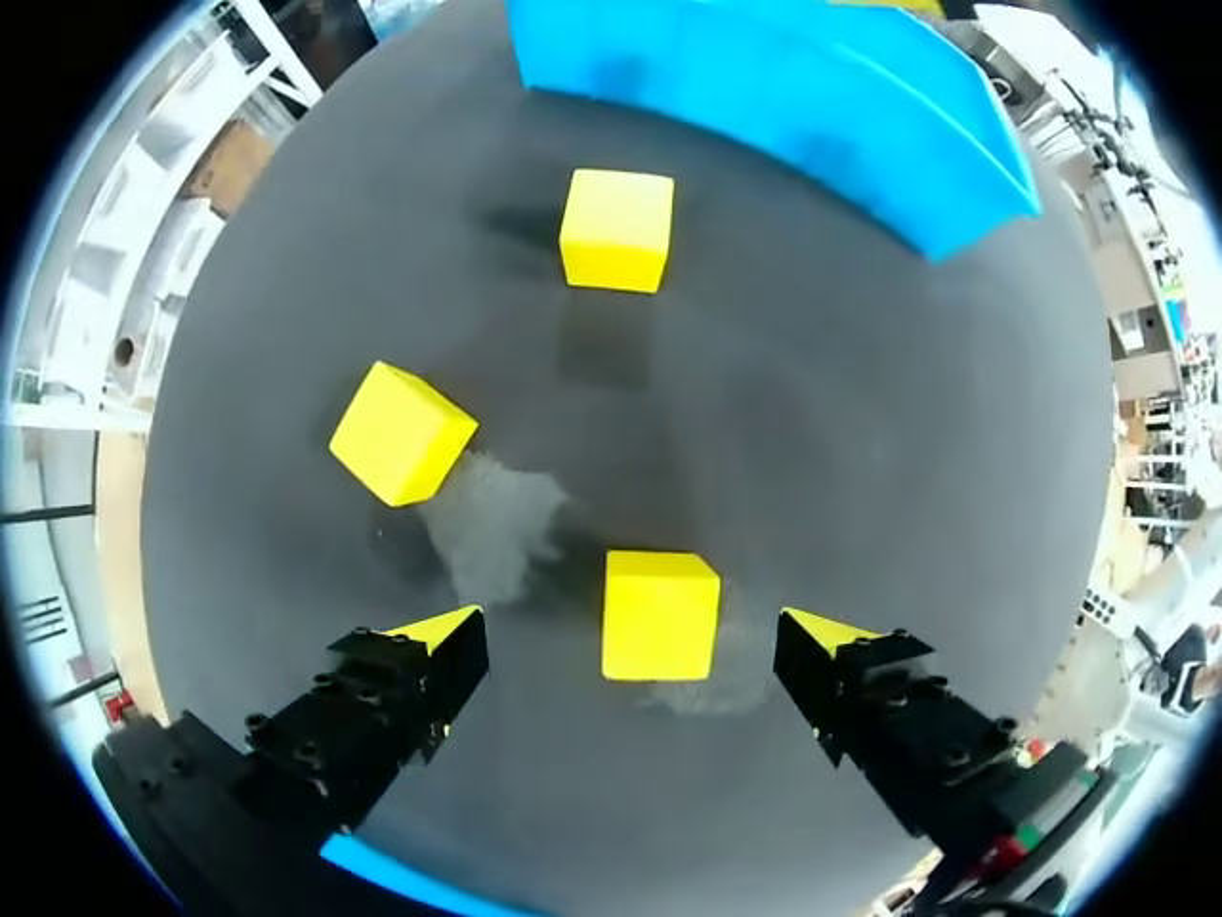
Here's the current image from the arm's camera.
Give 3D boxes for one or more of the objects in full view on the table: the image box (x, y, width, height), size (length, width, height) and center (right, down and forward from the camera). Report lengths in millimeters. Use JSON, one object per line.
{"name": "yellow cube", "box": [330, 361, 147, 145], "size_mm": [35, 33, 29], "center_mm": [-61, -7, 114]}
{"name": "yellow cube", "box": [601, 550, 119, 132], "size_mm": [32, 30, 31], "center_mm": [12, 44, 113]}
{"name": "yellow cube", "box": [559, 168, 115, 124], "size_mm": [33, 31, 30], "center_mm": [1, -71, 116]}

